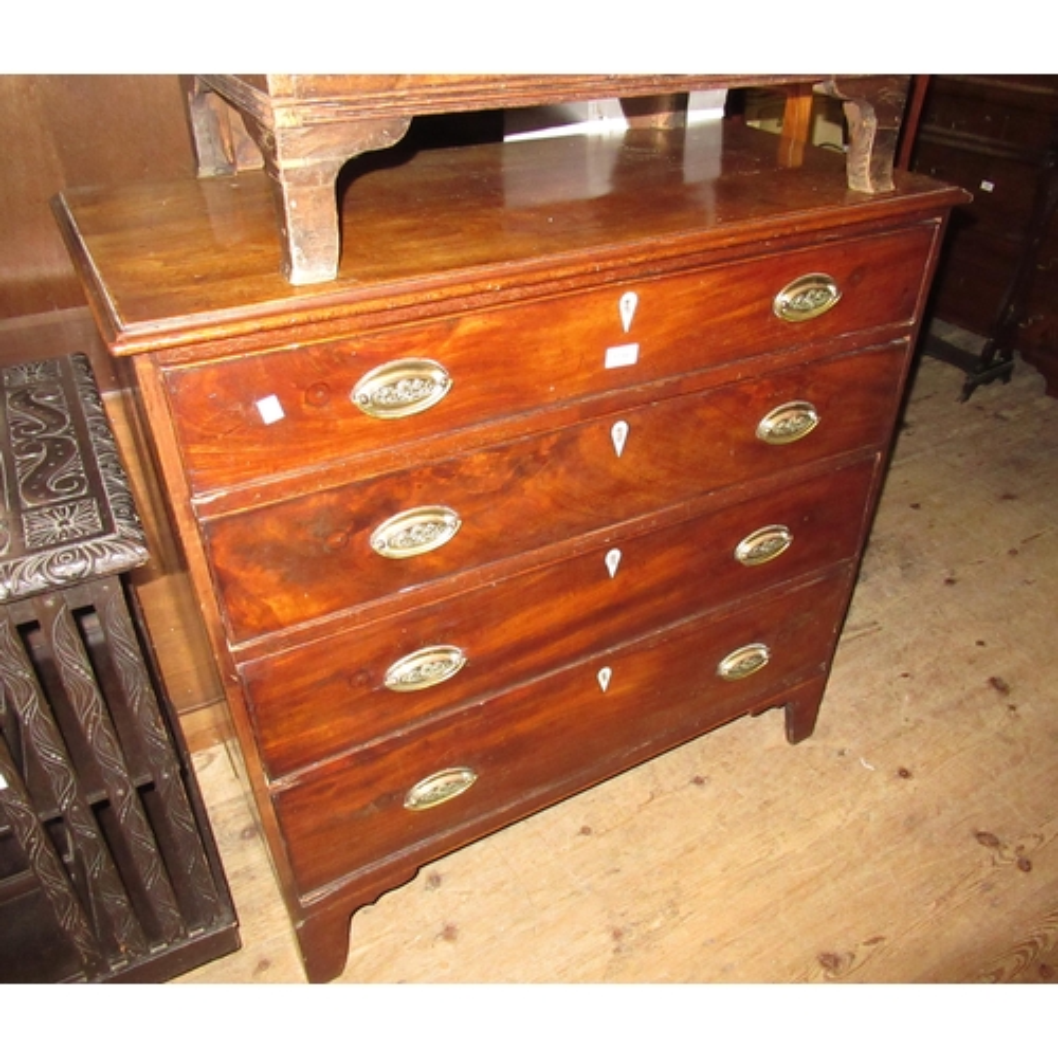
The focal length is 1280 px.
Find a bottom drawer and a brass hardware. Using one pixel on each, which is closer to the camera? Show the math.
Bottom drawer: pixel (553, 735), depth ~ 171.6 cm
Brass hardware: pixel (400, 388), depth ~ 129.1 cm
Comparison: 129.1 < 171.6
Answer: brass hardware
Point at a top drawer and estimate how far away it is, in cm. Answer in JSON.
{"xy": [527, 358], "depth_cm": 135.5}
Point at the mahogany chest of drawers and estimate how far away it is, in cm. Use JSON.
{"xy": [508, 468], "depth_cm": 141.6}
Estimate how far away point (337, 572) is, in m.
1.367
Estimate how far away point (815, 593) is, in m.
1.879
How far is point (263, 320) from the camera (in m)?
1.187
